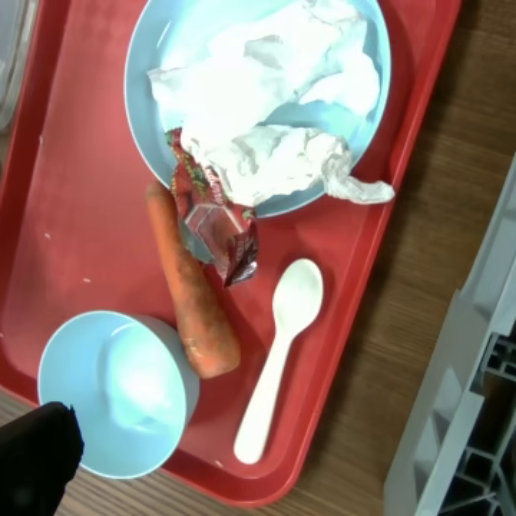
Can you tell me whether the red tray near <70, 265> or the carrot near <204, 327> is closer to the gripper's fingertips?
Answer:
carrot
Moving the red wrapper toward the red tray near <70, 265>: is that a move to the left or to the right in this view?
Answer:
left
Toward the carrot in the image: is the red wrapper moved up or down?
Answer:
down
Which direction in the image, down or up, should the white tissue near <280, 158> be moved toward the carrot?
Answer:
down
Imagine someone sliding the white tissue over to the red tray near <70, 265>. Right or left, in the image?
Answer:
left
